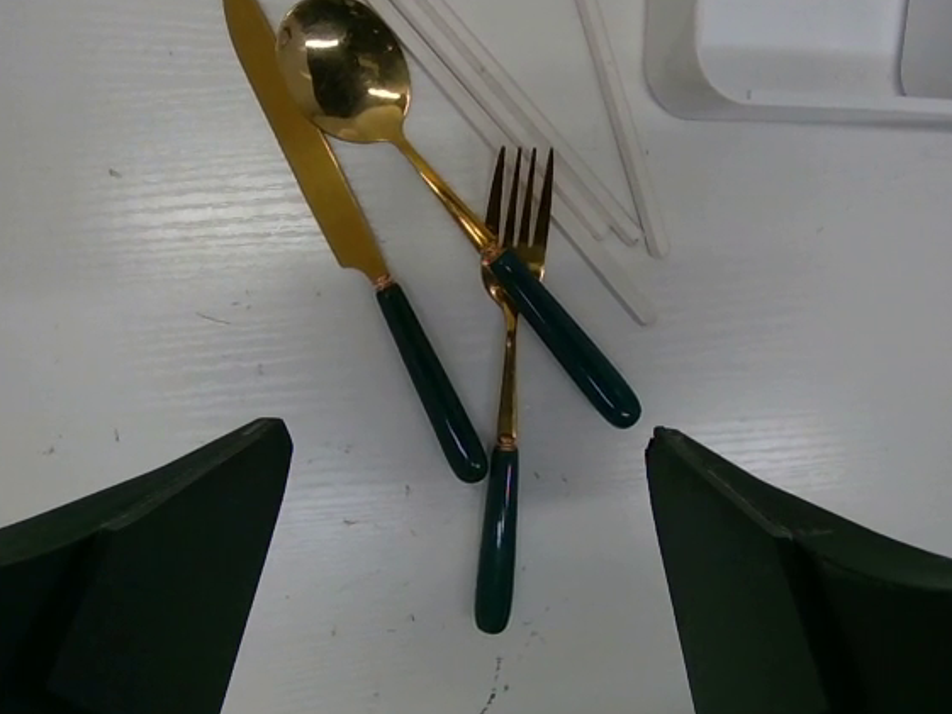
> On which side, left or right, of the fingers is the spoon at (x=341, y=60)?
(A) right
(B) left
B
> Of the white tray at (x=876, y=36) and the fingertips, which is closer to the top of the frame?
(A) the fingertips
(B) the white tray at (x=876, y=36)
B
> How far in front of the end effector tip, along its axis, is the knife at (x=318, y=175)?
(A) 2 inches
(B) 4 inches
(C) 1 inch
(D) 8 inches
B
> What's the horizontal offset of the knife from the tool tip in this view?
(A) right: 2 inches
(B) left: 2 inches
B
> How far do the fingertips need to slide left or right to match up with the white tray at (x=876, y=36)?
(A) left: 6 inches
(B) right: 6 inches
B
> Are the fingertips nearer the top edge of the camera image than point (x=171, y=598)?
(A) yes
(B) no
A
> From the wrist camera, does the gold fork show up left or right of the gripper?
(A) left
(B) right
B
